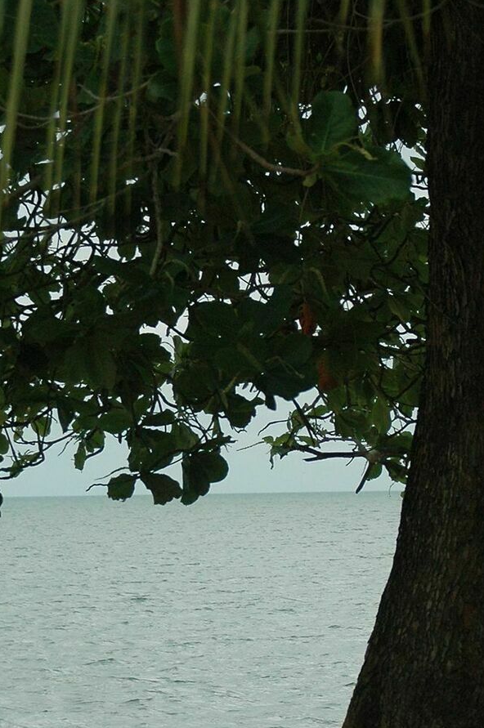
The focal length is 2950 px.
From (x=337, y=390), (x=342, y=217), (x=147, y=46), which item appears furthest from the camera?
(x=337, y=390)

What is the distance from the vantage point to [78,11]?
2.08 metres

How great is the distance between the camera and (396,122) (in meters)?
16.2

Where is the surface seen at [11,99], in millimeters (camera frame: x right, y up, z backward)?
(-153, 175, -1962)

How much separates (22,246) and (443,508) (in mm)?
2629

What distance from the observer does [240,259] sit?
37.8 feet

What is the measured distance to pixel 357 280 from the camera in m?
14.9

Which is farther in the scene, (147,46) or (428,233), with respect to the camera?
(428,233)

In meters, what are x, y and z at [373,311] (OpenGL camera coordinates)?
(0.67, 0.27, -15.05)

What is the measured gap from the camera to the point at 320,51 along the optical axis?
48.4ft

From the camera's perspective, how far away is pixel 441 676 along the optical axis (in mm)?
13886

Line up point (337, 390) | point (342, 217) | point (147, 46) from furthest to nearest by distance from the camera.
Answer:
point (337, 390)
point (342, 217)
point (147, 46)

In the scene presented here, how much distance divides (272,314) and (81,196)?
220 cm

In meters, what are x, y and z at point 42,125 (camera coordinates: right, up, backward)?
(-0.69, 0.83, -10.26)

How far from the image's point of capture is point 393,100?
15114mm

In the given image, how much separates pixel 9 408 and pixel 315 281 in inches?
176

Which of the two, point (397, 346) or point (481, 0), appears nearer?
point (481, 0)

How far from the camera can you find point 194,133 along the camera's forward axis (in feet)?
34.1

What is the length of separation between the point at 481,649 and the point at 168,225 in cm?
336

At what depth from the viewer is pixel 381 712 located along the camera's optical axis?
14.1m

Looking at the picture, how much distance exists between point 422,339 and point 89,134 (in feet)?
19.8

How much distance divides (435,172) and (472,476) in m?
1.48

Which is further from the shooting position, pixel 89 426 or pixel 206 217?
pixel 89 426
